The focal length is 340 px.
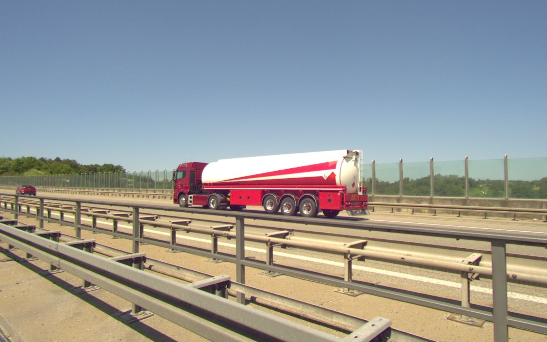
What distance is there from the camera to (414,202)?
2257 centimetres

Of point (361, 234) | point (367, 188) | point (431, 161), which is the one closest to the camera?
point (361, 234)

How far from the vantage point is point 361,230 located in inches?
521

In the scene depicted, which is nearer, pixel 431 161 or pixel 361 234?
pixel 361 234

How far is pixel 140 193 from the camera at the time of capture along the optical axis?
44052 millimetres

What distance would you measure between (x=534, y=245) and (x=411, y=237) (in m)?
3.19

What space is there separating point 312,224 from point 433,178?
11203 mm

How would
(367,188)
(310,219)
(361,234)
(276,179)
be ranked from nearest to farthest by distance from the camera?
(361,234) < (367,188) < (310,219) < (276,179)

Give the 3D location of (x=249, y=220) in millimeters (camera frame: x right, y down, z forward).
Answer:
(-1167, 2348, 16663)

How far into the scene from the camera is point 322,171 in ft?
57.1

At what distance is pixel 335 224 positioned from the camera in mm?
15391

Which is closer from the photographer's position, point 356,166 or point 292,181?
point 356,166

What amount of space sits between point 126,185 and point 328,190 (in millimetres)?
40564

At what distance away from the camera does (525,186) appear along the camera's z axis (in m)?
18.8

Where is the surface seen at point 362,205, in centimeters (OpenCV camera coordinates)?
(407, 155, 1572)

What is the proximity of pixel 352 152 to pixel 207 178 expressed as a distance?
10885 millimetres

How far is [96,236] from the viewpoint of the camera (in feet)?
29.7

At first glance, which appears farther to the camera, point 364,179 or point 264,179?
point 264,179

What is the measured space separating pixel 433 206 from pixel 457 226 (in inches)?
211

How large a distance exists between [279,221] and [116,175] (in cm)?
4359

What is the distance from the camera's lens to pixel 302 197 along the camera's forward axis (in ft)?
59.8

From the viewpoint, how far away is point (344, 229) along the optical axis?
1337 centimetres

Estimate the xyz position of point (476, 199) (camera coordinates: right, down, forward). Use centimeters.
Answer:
(1199, 164, 2029)
